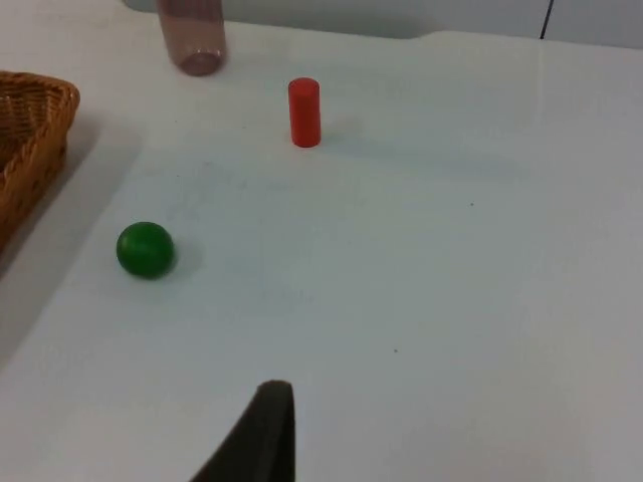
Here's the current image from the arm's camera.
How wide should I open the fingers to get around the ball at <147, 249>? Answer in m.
0.045 m
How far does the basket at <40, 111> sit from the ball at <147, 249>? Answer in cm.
21.5 cm
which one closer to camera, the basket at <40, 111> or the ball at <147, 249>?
the ball
